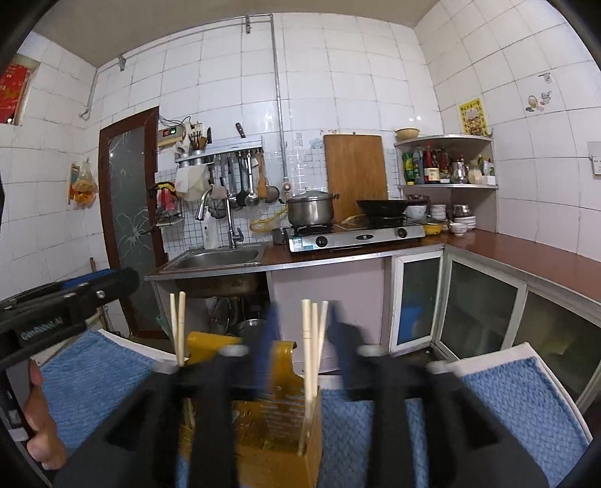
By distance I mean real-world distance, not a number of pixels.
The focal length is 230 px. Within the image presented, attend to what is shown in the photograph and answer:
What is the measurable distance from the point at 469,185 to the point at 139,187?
228.3 centimetres

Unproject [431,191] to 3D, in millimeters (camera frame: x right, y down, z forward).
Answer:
(998, -424, 1542)

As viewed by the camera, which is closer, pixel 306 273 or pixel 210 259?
pixel 306 273

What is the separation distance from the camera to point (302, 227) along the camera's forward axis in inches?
46.58

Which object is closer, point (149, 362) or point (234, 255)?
point (149, 362)

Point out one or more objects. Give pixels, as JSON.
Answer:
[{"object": "holder", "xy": [274, 424]}]

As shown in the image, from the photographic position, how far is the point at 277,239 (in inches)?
56.67

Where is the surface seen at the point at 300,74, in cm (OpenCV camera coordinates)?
(-0.3, -124.1, 132.9)

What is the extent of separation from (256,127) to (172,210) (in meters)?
0.788

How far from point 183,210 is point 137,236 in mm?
485

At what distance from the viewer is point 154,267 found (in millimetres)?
1523

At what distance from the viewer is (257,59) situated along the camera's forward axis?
1.267 metres

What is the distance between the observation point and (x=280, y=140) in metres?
1.412

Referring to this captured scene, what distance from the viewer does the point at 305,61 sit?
1.308m

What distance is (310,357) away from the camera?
0.529 ft

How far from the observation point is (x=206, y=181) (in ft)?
4.404

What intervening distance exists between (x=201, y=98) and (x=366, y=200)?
1.344 m

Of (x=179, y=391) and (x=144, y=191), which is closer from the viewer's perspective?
(x=179, y=391)
